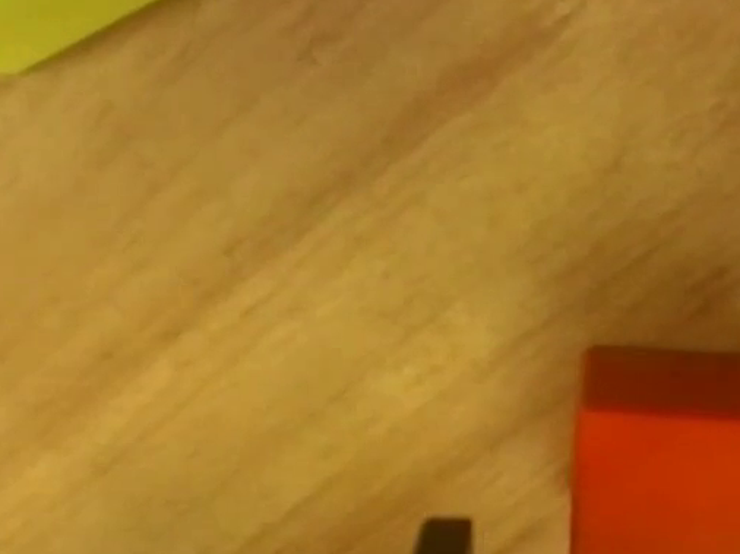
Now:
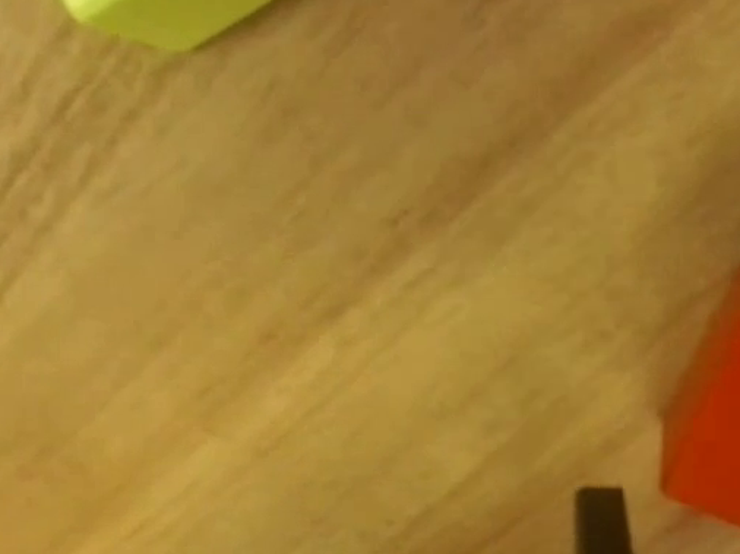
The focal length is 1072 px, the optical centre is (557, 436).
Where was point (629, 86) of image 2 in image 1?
[458, 133]
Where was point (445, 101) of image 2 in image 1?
[278, 137]
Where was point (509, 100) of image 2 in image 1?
[341, 139]
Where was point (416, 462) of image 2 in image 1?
[253, 482]
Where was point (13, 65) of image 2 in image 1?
out of view
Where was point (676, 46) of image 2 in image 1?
[502, 97]
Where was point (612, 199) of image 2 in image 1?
[442, 239]
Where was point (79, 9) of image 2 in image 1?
out of view
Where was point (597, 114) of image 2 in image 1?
[427, 158]
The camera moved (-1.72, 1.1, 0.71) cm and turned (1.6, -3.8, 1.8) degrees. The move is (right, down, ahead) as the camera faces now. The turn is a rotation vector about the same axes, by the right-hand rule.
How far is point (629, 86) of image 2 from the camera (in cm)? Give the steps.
In image 1: (458, 133)
Lens distortion: small
Corrected for the turn = (458, 133) rotated by (-1.6, 3.8, -1.8) degrees = (521, 168)
Parallax in x = 521 - 629 = -108 px
Pixels from centre = 521 - 557 = -36 px
Depth = (focal length * move right - pixels from centre * move ahead) / parallax = (1072 * (-1.72) - (-36) * 0.71) / (-108) = (-1843.84 - (-25.56)) / (-108) = -1818.28 / (-108) = 16.8 cm
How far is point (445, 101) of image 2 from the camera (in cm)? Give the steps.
In image 1: (278, 137)
Lens distortion: small
Corrected for the turn = (278, 137) rotated by (-1.6, 3.8, -1.8) degrees = (346, 181)
Parallax in x = 346 - 445 = -99 px
Pixels from centre = 346 - 557 = -211 px
Depth = (focal length * move right - pixels from centre * move ahead) / parallax = (1072 * (-1.72) - (-211) * 0.71) / (-99) = (-1843.84 - (-149.81)) / (-99) = -1694.03 / (-99) = 17.1 cm
